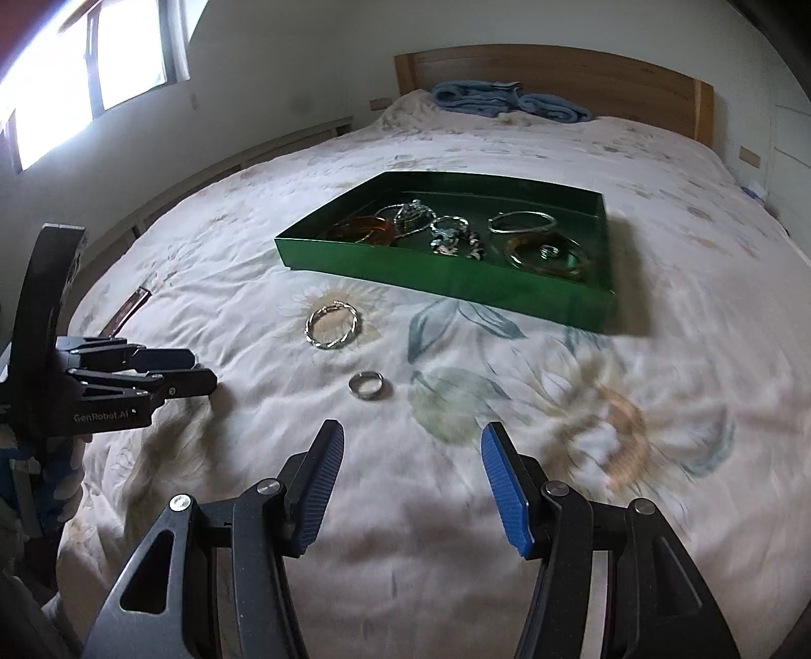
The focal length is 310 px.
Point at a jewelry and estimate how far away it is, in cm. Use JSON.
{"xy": [336, 305], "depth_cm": 23.2}
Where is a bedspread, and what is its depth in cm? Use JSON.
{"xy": [657, 394], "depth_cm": 13.9}
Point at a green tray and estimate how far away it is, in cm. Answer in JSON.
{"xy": [584, 305], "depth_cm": 17.8}
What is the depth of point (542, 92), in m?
1.125
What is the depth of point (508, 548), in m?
0.105
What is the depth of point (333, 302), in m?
0.237
